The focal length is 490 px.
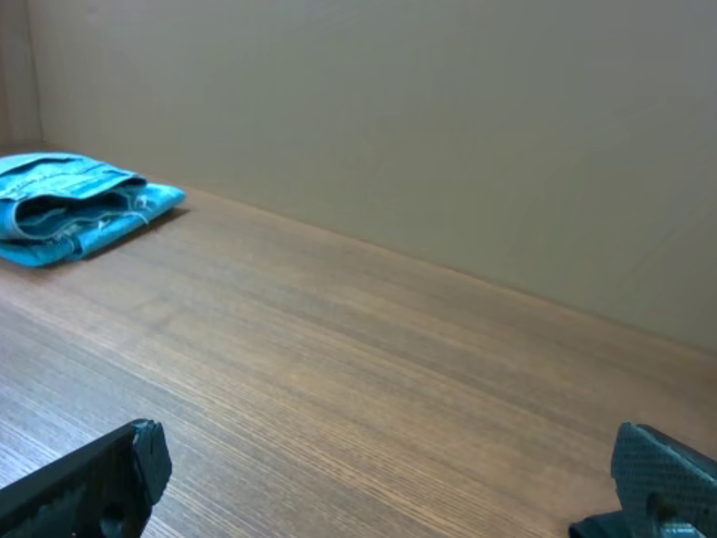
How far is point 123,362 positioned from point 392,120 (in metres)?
0.414

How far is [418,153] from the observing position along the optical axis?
0.616 metres

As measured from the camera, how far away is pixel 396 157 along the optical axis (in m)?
0.633

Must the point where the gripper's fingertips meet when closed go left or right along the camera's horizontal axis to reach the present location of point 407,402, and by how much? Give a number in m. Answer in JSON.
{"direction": "right", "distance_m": 0.034}

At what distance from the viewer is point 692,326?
20.74 inches

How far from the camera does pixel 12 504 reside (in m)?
0.063

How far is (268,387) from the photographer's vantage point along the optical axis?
395mm

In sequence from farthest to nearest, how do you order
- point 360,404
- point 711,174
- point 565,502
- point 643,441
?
point 711,174, point 360,404, point 565,502, point 643,441

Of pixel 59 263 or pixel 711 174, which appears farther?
pixel 59 263

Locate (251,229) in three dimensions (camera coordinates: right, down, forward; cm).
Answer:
(-14.7, -5.5, 68.6)

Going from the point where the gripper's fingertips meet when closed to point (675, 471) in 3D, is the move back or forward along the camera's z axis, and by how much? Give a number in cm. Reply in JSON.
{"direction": "back", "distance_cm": 2.2}

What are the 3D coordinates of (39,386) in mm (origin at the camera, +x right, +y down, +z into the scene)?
(-232, 86, 368)

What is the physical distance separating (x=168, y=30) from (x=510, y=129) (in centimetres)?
53.6

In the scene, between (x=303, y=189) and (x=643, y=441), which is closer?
(x=643, y=441)

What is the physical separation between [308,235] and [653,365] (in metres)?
0.458

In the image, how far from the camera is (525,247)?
1.936 ft

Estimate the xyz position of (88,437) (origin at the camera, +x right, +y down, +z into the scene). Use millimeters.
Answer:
(-178, 111, 331)

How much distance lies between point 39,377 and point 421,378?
0.299 meters

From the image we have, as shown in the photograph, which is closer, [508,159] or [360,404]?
[360,404]

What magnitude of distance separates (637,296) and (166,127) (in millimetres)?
740

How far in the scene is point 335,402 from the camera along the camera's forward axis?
1.268ft

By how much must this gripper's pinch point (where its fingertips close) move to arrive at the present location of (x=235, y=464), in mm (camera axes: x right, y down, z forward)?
(-86, 93, 228)

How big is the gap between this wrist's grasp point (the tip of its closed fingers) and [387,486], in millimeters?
251

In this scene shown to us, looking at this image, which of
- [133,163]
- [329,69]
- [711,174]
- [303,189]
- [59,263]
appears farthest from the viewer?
[133,163]

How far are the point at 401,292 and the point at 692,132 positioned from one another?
1.145 feet

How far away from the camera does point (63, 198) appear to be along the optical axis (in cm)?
54.7

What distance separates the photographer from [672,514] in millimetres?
76
